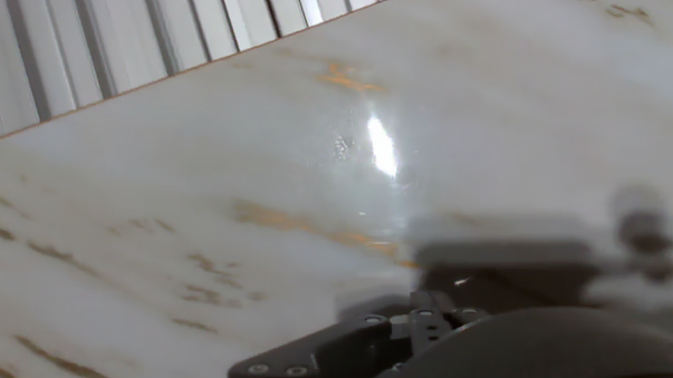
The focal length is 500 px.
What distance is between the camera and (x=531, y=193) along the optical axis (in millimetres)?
286

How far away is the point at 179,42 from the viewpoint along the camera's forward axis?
0.317 meters

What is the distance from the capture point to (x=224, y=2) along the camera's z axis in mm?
314

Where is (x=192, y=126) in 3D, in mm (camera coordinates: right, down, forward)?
(-88, -38, 312)

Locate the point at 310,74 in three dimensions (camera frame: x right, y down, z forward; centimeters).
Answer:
(-1.5, -6.9, 30.4)

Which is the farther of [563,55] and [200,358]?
[200,358]

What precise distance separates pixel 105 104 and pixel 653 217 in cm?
33.0

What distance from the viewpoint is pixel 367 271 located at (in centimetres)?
29.7

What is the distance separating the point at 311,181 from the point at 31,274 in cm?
18.6

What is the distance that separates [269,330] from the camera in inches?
11.90

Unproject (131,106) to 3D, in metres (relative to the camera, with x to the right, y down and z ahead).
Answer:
(-0.128, -0.051, 0.317)

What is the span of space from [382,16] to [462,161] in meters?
0.098

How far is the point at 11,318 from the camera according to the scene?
32.1 cm

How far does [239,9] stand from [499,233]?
20.7 cm

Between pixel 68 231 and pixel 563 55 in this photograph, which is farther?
pixel 68 231

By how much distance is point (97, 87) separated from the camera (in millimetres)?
323

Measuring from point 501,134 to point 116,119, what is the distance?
234 mm

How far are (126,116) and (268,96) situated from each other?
0.091 m

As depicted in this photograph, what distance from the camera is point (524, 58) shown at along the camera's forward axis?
0.945 feet

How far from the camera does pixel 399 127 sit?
0.972 feet

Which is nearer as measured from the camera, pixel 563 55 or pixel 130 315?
pixel 563 55
